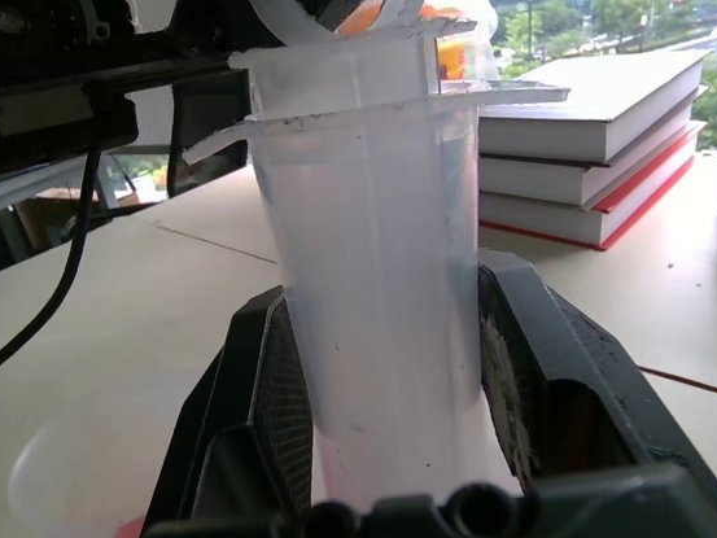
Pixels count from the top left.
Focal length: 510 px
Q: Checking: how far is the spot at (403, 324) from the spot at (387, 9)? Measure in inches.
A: Estimated: 1.9 in.
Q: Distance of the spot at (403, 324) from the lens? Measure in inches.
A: Roughly 3.3 in from the viewpoint.
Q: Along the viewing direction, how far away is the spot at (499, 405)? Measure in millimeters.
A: Somewhere near 81 mm.
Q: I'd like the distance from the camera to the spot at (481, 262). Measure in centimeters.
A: Roughly 8.7 cm from the viewpoint.
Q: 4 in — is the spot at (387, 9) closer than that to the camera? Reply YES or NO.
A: YES
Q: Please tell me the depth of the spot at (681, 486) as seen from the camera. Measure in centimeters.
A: 5.7 cm or so.
